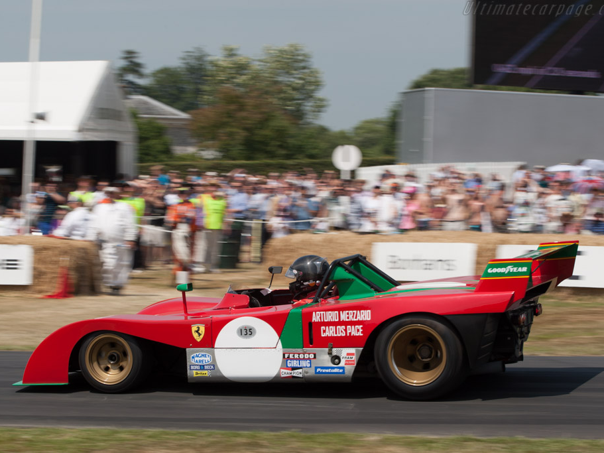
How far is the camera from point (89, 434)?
497cm

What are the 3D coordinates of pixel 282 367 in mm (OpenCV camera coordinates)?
(-154, 1096, 5838)

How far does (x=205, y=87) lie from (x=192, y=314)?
198 feet

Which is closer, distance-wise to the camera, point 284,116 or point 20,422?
point 20,422

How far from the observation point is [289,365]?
19.1 feet

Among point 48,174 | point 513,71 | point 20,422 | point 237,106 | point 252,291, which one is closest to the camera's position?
point 20,422

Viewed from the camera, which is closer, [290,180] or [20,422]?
[20,422]

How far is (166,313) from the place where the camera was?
6.71 m

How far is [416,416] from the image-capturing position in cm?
527

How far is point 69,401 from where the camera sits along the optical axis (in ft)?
19.7

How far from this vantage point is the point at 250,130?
40462 millimetres

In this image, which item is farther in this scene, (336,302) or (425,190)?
(425,190)

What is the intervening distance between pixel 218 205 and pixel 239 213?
148 cm

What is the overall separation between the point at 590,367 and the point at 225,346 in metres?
3.43

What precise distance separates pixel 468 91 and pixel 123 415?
55.4 ft

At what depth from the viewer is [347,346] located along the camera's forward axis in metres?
5.72

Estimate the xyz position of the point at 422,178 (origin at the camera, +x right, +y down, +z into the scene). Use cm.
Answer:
(276, -109, 1725)

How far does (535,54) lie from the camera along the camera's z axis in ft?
66.1

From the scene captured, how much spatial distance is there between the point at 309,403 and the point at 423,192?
7.83m

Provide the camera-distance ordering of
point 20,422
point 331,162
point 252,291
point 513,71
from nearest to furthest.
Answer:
point 20,422
point 252,291
point 513,71
point 331,162

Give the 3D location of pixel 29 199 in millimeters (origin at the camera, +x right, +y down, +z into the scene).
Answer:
(-5059, -493, 13900)

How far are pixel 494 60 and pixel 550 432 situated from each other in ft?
53.9

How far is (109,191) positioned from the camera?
12654 millimetres
